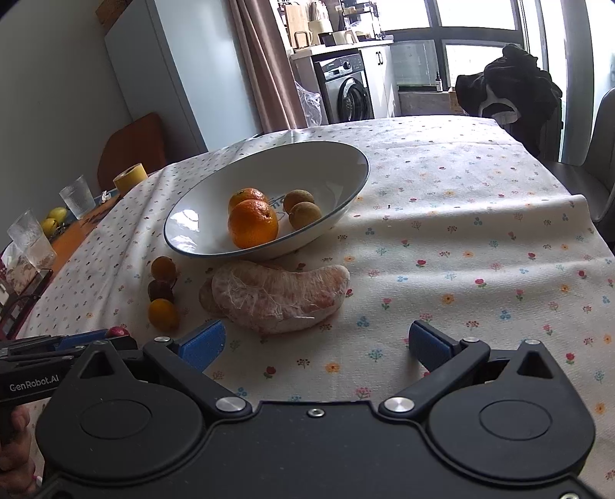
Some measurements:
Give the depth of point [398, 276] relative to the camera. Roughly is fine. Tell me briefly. It's 19 centimeters away.
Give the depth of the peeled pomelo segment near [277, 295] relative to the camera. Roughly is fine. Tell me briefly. It's 17 centimeters away.
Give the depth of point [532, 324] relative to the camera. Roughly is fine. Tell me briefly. It's 13 centimeters away.
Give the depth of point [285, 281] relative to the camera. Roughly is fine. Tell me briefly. It's 18 centimeters away.
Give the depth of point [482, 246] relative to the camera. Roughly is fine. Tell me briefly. It's 19 centimeters away.
